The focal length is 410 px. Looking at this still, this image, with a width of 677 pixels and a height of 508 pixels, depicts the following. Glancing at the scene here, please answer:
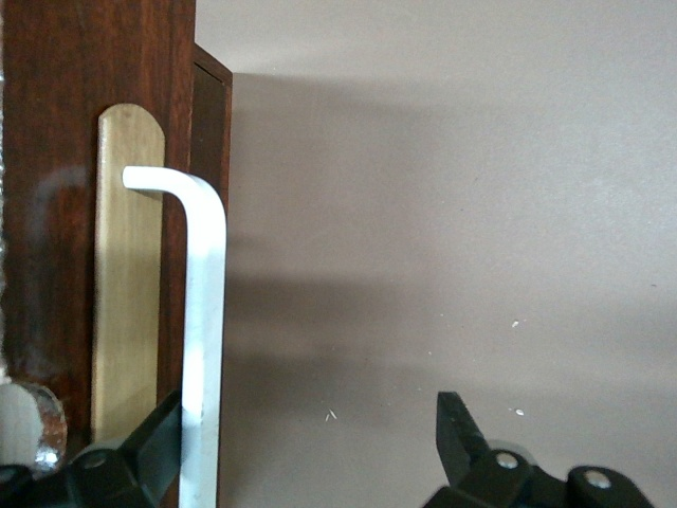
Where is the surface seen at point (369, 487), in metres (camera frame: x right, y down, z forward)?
(0.019, 0.157, 0.279)

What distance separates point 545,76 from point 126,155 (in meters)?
0.230

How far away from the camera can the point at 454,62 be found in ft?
0.829

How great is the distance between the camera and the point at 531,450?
9.86 inches

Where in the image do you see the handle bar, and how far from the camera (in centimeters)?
(202, 319), 12.1 centimeters

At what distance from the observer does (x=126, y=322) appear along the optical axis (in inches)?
5.30

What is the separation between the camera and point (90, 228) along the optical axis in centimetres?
12.7

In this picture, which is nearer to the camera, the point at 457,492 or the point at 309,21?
the point at 457,492

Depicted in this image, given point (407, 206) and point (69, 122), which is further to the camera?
point (407, 206)

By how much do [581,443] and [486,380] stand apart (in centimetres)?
6.4

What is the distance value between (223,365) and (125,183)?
0.201 meters

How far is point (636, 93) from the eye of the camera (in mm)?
229

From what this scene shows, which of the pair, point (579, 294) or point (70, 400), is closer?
point (70, 400)

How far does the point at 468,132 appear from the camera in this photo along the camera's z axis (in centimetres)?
25.3

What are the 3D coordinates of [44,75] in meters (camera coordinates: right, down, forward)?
(-0.085, -0.052, 0.116)

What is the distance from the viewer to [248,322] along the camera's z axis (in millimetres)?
297

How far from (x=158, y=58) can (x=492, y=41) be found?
19.4 centimetres

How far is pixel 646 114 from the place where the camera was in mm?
228
